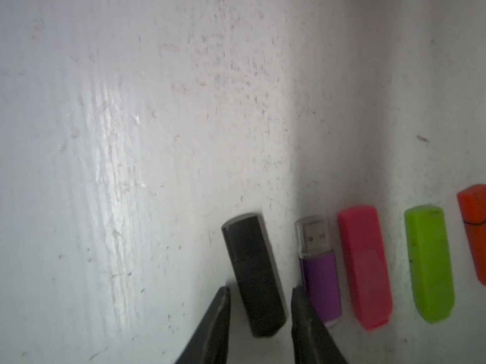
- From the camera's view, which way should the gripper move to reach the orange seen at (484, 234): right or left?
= right
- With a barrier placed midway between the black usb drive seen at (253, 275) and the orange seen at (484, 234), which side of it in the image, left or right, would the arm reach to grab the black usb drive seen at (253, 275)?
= left
